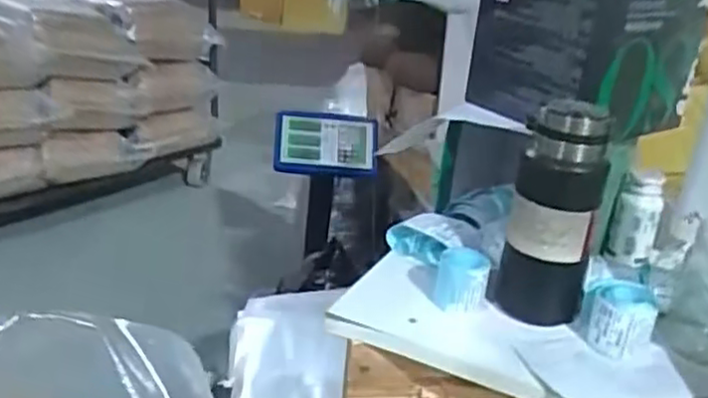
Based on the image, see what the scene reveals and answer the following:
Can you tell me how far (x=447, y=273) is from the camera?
721mm

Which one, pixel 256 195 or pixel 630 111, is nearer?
pixel 630 111

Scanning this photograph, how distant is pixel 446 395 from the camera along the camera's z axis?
0.69m

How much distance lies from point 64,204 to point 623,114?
1.86m

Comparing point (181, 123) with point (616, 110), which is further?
point (181, 123)

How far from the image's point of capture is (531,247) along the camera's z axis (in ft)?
2.12

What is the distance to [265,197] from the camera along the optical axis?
2.48 meters

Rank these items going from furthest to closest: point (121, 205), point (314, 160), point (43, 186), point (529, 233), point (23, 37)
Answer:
point (121, 205) → point (43, 186) → point (23, 37) → point (314, 160) → point (529, 233)

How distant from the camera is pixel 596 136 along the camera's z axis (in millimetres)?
632

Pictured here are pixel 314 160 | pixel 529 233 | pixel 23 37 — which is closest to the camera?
pixel 529 233

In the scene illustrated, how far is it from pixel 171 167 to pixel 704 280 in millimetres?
2002

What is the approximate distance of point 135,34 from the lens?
198.8cm

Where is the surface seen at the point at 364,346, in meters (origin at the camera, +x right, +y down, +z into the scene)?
(0.010, 0.141, 0.678)

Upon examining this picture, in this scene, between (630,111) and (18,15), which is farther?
(18,15)

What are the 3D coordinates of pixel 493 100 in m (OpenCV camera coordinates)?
(0.145, -0.102, 0.736)

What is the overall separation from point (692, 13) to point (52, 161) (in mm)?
1909

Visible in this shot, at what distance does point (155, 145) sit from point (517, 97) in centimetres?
162.8

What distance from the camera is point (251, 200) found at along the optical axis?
8.177 ft

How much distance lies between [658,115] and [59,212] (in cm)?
185.7

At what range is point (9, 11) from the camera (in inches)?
72.79

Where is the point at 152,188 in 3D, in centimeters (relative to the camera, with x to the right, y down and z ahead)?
(-69.1, -3.6, 243.3)

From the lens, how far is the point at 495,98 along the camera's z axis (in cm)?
73.3

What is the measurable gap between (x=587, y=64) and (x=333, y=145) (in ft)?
3.35
